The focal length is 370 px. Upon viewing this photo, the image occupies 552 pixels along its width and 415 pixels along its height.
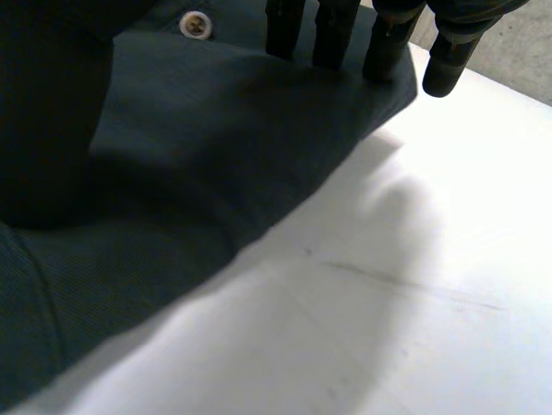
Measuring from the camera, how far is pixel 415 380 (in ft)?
0.386

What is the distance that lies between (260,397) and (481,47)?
59.7 cm

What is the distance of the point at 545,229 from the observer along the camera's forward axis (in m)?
0.214

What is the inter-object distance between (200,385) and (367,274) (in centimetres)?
7.9

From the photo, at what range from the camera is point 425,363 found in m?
0.123

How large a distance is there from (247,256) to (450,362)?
0.081 metres

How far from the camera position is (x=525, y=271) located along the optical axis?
178 millimetres

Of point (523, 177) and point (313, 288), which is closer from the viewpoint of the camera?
point (313, 288)

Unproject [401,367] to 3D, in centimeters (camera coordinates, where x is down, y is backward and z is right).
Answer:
(5.3, -12.0, 4.1)

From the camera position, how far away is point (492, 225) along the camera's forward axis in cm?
20.3

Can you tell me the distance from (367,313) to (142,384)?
0.261 feet

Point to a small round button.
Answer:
[195, 24]

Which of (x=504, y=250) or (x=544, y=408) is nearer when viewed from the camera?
(x=544, y=408)

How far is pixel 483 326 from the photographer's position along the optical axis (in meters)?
0.143

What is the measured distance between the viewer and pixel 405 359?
0.123m

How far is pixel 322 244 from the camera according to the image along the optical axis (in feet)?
0.512

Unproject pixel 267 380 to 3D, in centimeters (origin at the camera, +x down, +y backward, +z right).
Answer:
(5.0, -10.5, -0.3)

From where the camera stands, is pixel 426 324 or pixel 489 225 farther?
pixel 489 225
